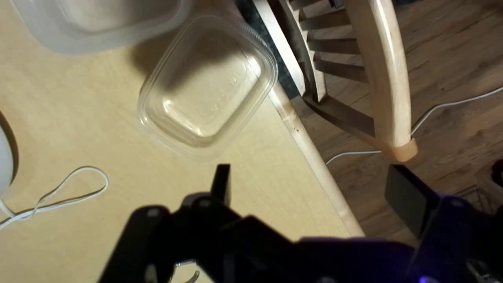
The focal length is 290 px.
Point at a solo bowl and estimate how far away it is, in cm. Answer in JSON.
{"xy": [208, 84], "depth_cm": 47.0}
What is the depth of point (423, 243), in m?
0.086
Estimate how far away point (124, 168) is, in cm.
52.9
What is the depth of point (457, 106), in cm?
131.5
